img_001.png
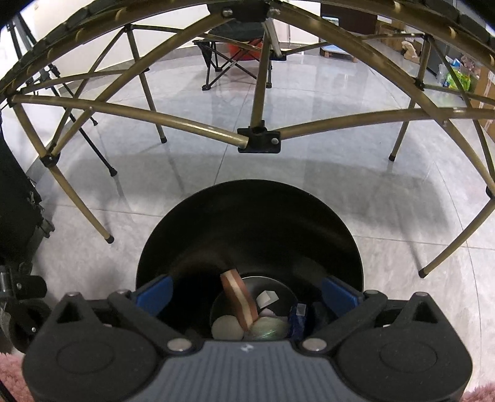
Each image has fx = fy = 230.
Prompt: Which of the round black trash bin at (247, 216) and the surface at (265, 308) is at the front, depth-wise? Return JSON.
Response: {"answer": "round black trash bin at (247, 216)"}

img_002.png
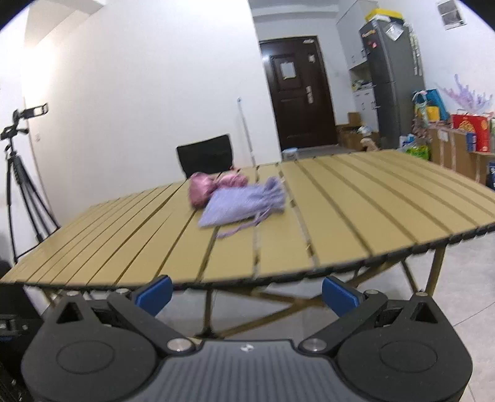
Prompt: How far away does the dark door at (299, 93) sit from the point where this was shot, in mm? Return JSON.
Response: {"answer_mm": 3479}

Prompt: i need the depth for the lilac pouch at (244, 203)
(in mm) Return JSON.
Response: {"answer_mm": 328}

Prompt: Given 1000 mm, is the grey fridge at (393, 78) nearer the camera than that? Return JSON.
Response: {"answer": false}

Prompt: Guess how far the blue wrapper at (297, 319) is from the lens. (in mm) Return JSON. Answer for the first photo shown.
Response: {"answer_mm": 365}

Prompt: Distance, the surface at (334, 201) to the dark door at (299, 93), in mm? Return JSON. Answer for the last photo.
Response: {"answer_mm": 3921}

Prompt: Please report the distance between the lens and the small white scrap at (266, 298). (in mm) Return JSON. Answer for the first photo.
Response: {"answer_mm": 423}

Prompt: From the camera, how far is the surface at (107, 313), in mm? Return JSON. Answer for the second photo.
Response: {"answer_mm": 74}

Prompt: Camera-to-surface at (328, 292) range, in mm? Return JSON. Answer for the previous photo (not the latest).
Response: {"answer_mm": 118}

